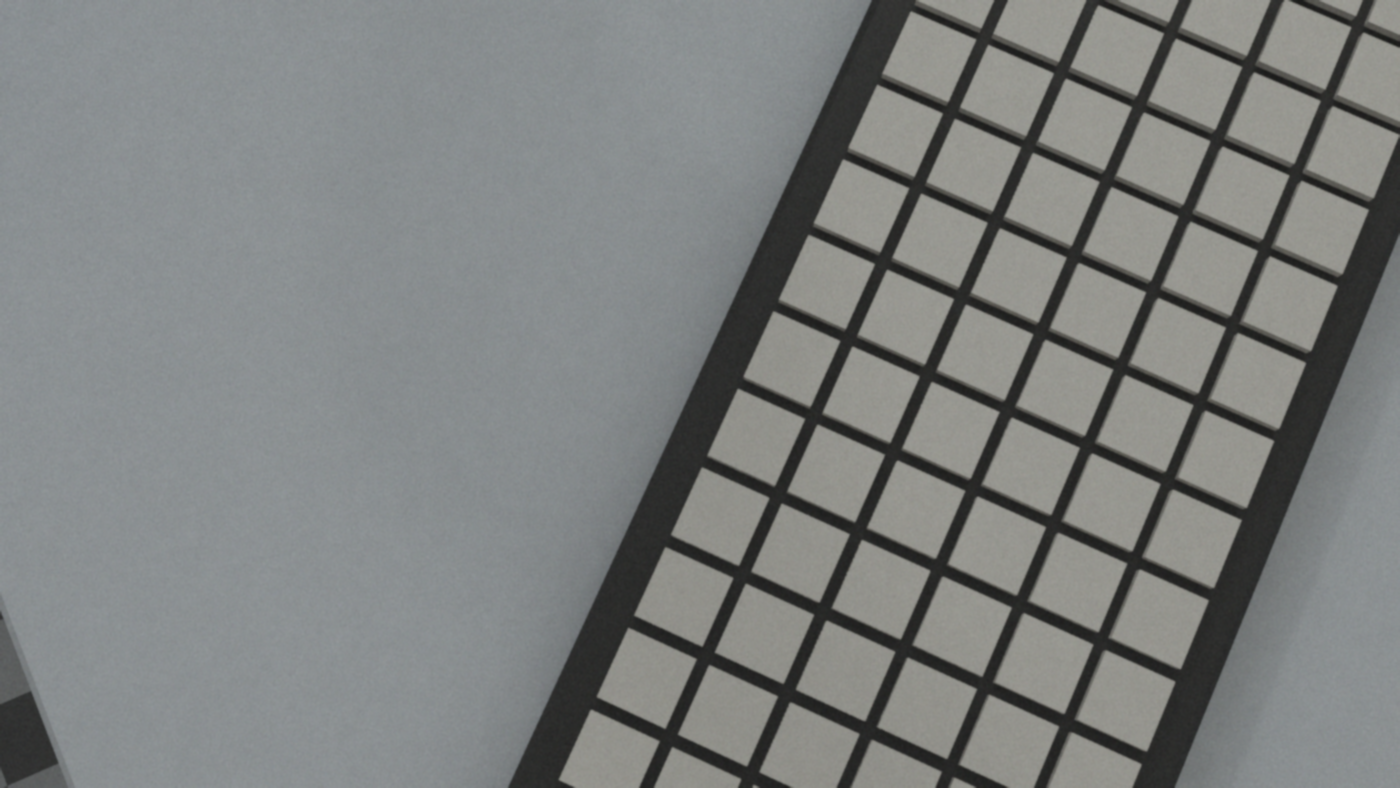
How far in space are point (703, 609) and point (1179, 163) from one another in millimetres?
145

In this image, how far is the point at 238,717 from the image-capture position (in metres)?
0.421

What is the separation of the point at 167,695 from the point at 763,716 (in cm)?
13.2

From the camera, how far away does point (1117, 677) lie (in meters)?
0.407

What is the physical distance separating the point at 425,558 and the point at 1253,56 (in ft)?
0.718

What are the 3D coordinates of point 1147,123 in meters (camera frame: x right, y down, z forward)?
(0.100, -0.061, 0.426)

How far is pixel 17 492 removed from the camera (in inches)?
16.86

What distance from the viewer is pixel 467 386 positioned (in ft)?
1.420

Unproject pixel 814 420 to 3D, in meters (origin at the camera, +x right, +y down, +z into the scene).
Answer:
(0.025, 0.006, 0.418)

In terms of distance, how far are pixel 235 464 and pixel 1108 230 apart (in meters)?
0.202

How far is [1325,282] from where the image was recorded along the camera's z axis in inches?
16.57

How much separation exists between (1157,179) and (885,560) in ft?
0.345

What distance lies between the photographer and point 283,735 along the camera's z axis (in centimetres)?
42.0

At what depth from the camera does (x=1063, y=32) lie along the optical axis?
43.0 centimetres

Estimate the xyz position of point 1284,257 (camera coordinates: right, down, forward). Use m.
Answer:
(0.130, -0.030, 0.425)

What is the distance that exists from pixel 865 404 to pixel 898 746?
0.242 ft

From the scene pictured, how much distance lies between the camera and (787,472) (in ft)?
1.365

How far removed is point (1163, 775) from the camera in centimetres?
40.6
